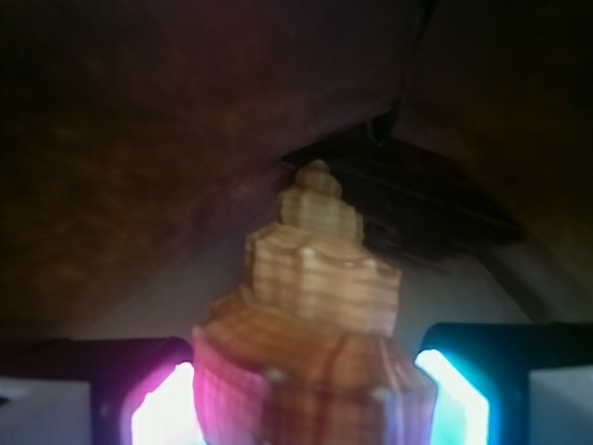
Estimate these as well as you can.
Find the distance between the surface at (x=198, y=265) and the camera. In meters, please. Round it. Answer in a sentence.
In this image, the depth of the surface at (x=198, y=265) is roughly 0.11 m.

What distance is the surface at (x=497, y=290) from the camera at in meters? Round it. Answer in a sentence.
The scene depth at the surface at (x=497, y=290) is 0.11 m.

Tell me the distance between the camera and the surface at (x=436, y=235). In meters, please. Round it. Answer in a sentence.
In camera coordinates, the surface at (x=436, y=235) has a depth of 0.11 m.

Looking at this photo, what's the depth of the surface at (x=384, y=224) in meters? Round it. Answer in a sentence.
Seen from the camera, the surface at (x=384, y=224) lies at a depth of 0.11 m.

